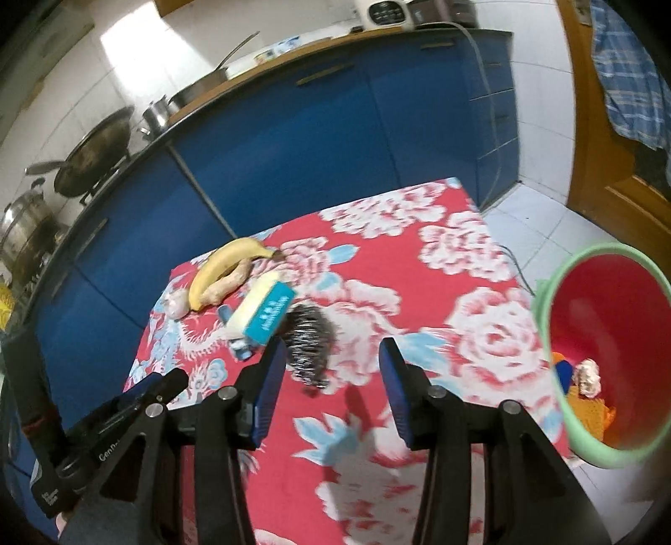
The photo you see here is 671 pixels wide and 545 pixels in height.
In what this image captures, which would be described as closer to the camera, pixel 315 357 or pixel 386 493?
pixel 386 493

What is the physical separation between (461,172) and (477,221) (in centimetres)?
68.2

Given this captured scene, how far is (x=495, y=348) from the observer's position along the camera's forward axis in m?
0.170

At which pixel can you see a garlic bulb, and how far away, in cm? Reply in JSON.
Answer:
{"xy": [176, 303], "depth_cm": 33.6}

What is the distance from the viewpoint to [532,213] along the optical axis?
0.880 m

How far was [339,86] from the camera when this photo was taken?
0.474 meters

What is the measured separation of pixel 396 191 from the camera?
35.9 cm

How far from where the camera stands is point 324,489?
146 mm

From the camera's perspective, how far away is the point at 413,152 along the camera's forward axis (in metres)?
0.665

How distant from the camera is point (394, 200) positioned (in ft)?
1.132

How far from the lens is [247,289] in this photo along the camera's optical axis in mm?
336

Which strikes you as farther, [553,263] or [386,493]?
[553,263]

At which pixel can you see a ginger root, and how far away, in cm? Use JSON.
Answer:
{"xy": [226, 285], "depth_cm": 33.5}

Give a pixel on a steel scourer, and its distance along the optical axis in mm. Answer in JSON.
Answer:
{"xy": [312, 342], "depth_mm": 206}

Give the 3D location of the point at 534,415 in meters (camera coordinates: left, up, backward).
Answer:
(-0.144, -0.099, -0.123)

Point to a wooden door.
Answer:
(604,125)

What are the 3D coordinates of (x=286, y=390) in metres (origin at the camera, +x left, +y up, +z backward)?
(0.043, -0.103, -0.216)

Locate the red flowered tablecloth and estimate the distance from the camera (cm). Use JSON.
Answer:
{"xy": [419, 293], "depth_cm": 23.3}

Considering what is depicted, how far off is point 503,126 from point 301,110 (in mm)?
866

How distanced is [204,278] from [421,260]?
296mm

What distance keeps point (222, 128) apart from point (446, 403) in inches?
22.26

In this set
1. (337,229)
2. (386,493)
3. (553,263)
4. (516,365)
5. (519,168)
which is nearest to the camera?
(386,493)

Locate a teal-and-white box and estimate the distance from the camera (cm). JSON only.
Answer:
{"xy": [268, 315], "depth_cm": 18.5}
